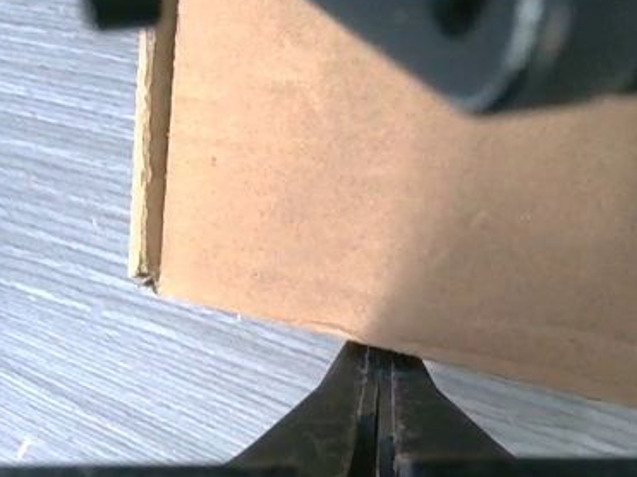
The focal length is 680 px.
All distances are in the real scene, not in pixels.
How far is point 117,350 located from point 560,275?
166mm

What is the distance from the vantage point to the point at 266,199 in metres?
0.137

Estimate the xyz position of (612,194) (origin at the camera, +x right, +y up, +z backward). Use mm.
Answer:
(48, 7, -105)

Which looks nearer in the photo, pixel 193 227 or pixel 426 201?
pixel 426 201

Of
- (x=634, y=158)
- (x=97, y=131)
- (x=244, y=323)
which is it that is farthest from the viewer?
(x=97, y=131)

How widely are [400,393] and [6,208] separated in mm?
200

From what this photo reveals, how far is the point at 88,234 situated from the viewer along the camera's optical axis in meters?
0.235

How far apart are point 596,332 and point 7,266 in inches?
8.54

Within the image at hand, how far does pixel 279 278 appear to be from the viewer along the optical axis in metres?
0.137

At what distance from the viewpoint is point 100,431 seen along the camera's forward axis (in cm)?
23.9

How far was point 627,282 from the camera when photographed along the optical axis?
10.5 cm

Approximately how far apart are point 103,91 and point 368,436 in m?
0.174

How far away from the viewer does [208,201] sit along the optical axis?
0.145 meters

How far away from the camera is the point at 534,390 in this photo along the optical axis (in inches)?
6.44

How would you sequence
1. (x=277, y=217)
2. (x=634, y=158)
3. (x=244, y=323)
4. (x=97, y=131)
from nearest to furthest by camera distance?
1. (x=634, y=158)
2. (x=277, y=217)
3. (x=244, y=323)
4. (x=97, y=131)

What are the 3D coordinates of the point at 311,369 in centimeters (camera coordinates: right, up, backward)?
(-0.2, -3.8, -19.5)

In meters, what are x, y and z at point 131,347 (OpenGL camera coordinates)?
(-0.061, -0.036, -0.229)

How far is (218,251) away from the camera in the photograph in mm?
145

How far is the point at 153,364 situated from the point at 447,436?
15.8 centimetres

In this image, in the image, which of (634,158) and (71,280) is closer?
(634,158)

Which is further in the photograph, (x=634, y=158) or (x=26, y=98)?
(x=26, y=98)

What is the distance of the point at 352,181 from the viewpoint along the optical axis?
12.6 cm

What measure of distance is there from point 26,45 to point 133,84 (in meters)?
0.050
